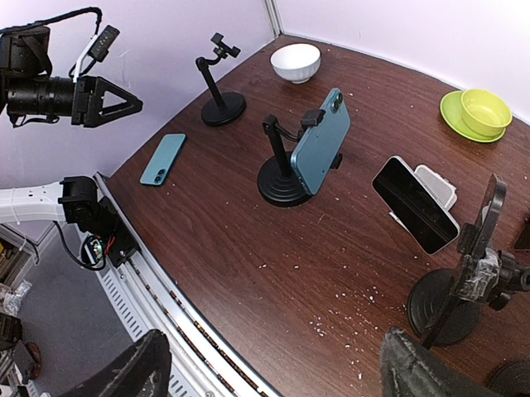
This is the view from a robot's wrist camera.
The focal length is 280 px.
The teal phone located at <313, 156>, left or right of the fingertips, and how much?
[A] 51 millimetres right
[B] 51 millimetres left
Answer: A
